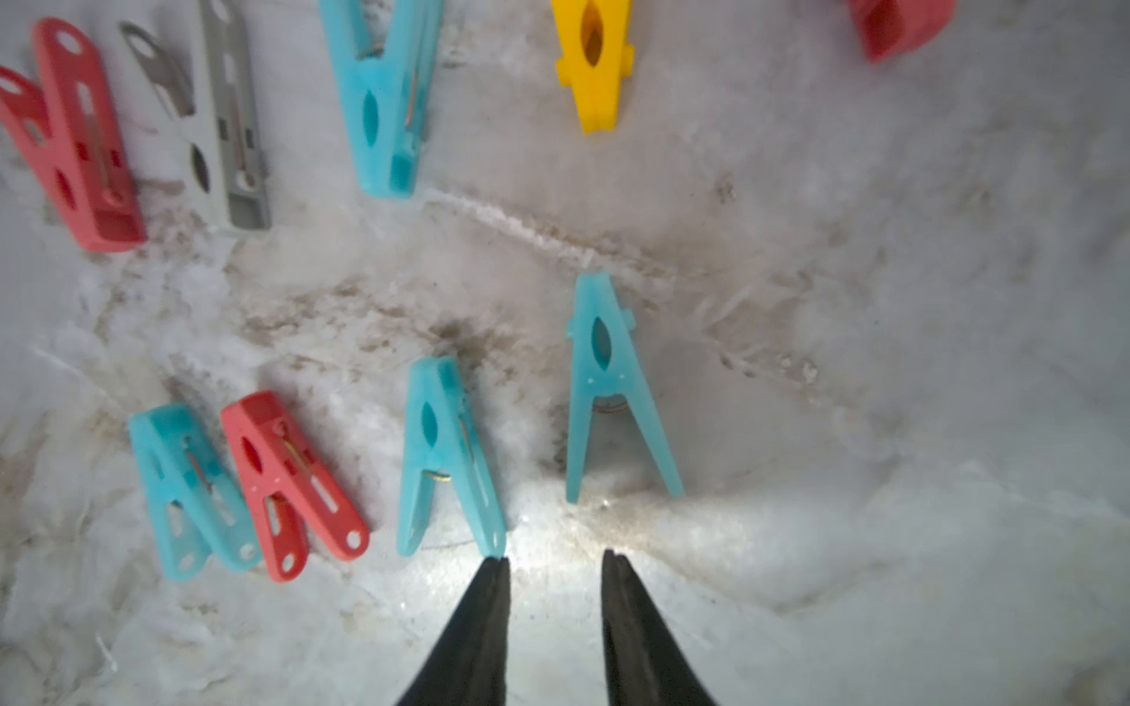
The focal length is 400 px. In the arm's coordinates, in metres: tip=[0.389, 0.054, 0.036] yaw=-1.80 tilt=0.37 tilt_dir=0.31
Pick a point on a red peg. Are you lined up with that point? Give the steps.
Red peg: at (284, 476)
Going straight down, the gripper lands at: (574, 525)
Gap right in the picture ≈ -0.083 m
Gap up in the picture ≈ 0.012 m
Picture right, in the arm's axes = (cos(yaw), sin(yaw)) = (cos(-1.80), sin(-1.80)) = (-0.227, -0.974)
Picture up, in the arm's axes = (-sin(yaw), cos(yaw)) = (0.974, -0.227)
Move = gap right × picture right + gap up × picture up = -0.083 × (-0.227, -0.974) + 0.012 × (0.974, -0.227) = (0.031, 0.078) m
New position = tip + move = (0.389, 0.054) + (0.031, 0.078) = (0.420, 0.132) m
Length of the move = √(0.031² + 0.078²) = 0.084 m
Lined up (within 0.02 m)? 0.084 ≥ 0.02, so no
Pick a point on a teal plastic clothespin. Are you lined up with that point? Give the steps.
Teal plastic clothespin: at (441, 439)
Going straight down, the gripper lands at: (574, 525)
Gap right in the picture ≈ -0.033 m
Gap up in the picture ≈ 0.027 m
Picture right, in the arm's axes = (cos(yaw), sin(yaw)) = (cos(-1.80), sin(-1.80)) = (-0.227, -0.974)
Picture up, in the arm's axes = (-sin(yaw), cos(yaw)) = (0.974, -0.227)
Move = gap right × picture right + gap up × picture up = -0.033 × (-0.227, -0.974) + 0.027 × (0.974, -0.227) = (0.034, 0.026) m
New position = tip + move = (0.389, 0.054) + (0.034, 0.026) = (0.423, 0.080) m
Length of the move = √(0.034² + 0.026²) = 0.043 m
Lined up (within 0.02 m)? 0.043 ≥ 0.02, so no
